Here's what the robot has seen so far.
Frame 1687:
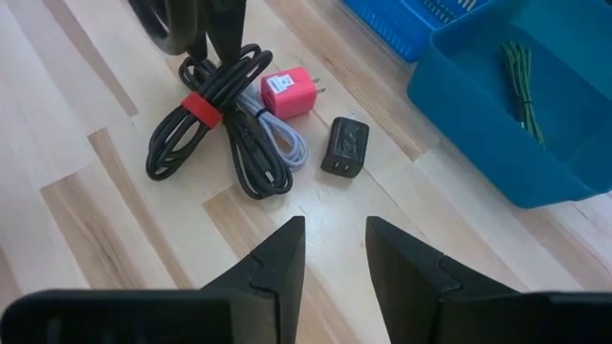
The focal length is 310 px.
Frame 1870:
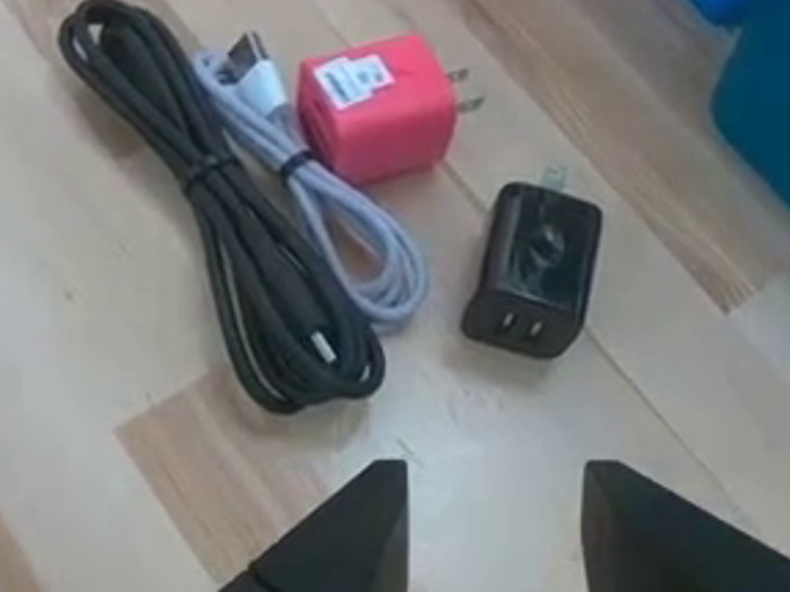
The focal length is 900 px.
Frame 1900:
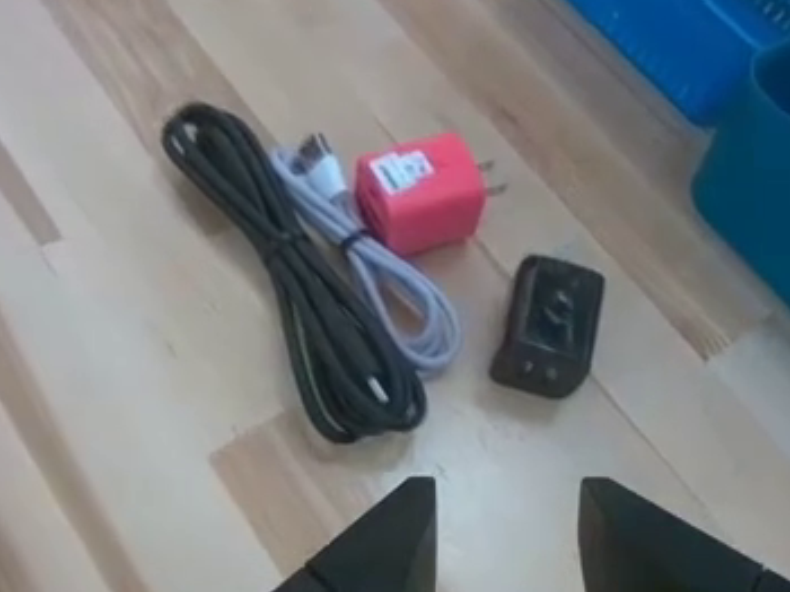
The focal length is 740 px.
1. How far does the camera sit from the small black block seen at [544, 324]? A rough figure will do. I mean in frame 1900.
I'd estimate 25cm.
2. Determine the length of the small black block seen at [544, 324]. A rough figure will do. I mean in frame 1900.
Approximately 5cm.
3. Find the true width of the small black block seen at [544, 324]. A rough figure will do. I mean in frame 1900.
Somewhere near 3cm.
